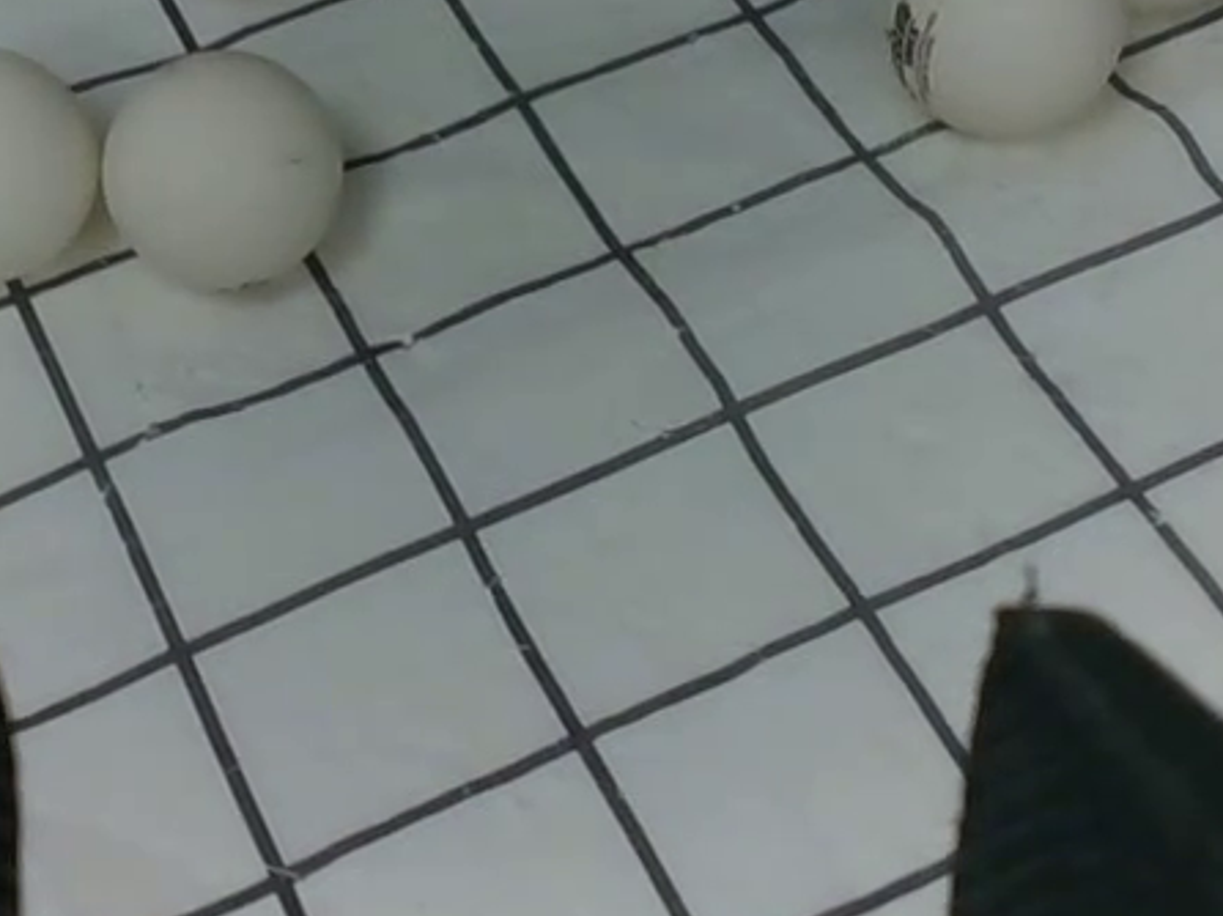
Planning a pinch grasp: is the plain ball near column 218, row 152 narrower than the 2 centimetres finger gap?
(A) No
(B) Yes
A
